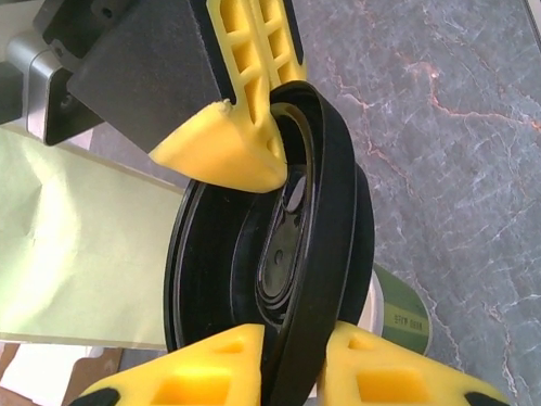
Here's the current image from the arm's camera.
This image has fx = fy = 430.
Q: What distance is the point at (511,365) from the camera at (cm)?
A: 25.3 cm
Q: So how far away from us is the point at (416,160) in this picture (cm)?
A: 33.6 cm
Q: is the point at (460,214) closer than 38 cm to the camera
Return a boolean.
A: True
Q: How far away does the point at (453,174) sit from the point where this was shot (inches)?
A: 12.3 in
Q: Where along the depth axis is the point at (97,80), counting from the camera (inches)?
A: 4.8 in
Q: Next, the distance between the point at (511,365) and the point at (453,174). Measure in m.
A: 0.133 m
